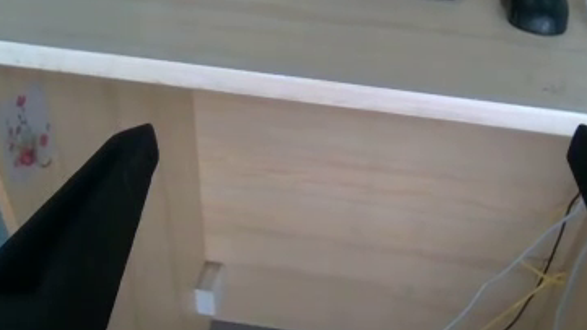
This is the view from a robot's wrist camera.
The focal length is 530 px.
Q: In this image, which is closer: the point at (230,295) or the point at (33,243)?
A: the point at (33,243)
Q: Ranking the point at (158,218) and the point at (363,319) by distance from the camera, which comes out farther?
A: the point at (363,319)
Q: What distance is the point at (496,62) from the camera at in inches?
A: ~15.8 inches
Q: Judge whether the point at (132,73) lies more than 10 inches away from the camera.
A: yes
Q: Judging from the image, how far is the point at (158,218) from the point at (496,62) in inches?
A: ~25.0 inches
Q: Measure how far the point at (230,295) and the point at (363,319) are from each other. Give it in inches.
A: ~12.6 inches
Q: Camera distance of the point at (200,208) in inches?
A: ~43.4 inches
